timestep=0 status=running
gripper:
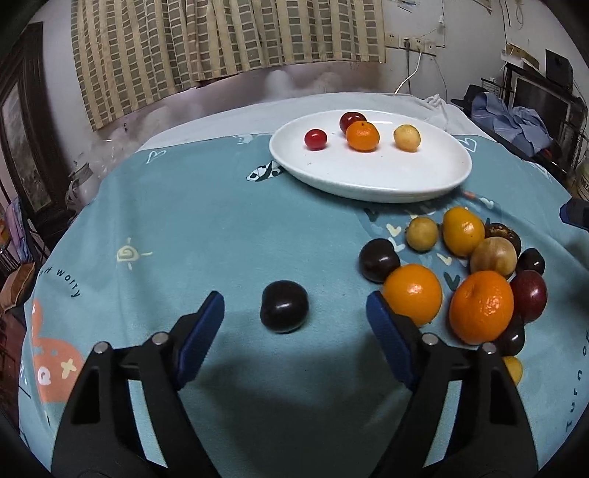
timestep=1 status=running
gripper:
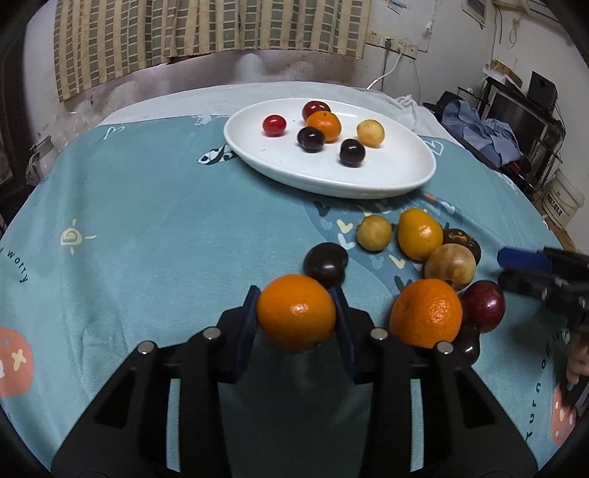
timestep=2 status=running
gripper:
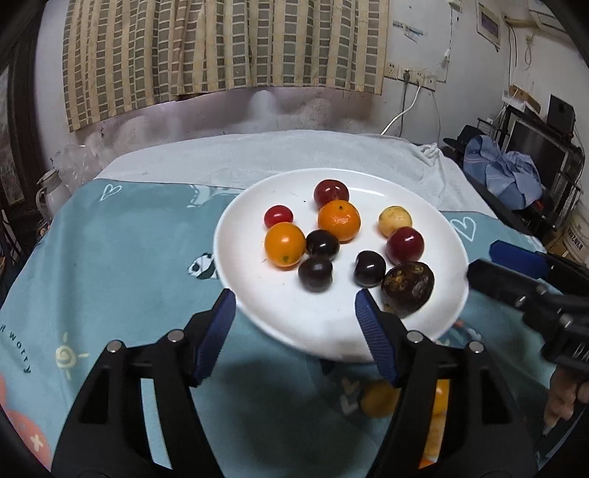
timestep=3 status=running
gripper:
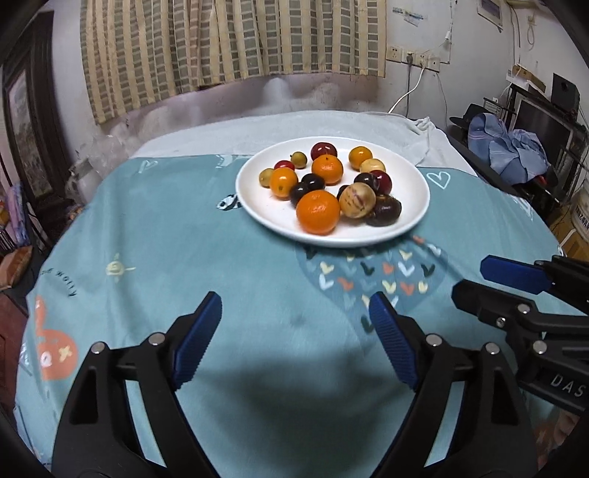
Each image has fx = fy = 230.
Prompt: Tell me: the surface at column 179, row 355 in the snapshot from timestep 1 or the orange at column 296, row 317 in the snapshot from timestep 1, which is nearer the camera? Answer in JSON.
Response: {"answer": "surface at column 179, row 355 in the snapshot from timestep 1"}

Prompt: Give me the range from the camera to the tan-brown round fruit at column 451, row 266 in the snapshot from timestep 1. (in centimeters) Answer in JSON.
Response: {"answer_cm": 12.2}

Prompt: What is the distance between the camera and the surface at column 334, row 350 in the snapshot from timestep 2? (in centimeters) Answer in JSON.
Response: {"answer_cm": 12.4}

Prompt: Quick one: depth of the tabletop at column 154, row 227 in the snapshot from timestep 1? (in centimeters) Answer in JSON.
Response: {"answer_cm": 16.2}

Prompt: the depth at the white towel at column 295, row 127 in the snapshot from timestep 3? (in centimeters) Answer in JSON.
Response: {"answer_cm": 50.2}

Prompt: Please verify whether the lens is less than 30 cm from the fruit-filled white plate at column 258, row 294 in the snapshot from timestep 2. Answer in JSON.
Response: {"answer": true}

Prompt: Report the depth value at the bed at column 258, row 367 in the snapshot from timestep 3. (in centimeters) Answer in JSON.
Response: {"answer_cm": 15.3}

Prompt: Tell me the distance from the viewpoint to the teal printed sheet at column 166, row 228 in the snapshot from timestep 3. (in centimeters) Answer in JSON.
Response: {"answer_cm": 27.0}

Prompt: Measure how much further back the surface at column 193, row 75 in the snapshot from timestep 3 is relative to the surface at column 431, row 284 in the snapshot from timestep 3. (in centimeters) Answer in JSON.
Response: {"answer_cm": 46.0}

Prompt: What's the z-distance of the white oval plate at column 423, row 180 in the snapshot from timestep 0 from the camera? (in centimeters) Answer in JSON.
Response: {"answer_cm": 22.0}

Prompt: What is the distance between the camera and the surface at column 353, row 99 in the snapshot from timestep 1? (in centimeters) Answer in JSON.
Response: {"answer_cm": 44.7}

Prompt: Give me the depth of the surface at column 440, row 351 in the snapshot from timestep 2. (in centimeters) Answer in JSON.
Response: {"answer_cm": 6.5}

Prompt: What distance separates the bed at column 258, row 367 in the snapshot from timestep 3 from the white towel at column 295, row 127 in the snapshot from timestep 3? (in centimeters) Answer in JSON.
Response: {"answer_cm": 50.3}

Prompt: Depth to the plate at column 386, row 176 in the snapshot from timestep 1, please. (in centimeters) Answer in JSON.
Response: {"answer_cm": 23.2}

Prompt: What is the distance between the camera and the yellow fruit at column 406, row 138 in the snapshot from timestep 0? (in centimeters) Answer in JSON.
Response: {"answer_cm": 25.7}

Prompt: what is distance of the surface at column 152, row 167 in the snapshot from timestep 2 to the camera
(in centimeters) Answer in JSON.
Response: {"answer_cm": 38.9}

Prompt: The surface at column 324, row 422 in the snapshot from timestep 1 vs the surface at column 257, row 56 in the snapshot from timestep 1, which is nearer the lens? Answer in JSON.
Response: {"answer": "surface at column 324, row 422 in the snapshot from timestep 1"}

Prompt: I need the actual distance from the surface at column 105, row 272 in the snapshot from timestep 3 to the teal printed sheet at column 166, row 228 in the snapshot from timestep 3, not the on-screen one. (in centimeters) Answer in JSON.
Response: {"answer_cm": 10.5}

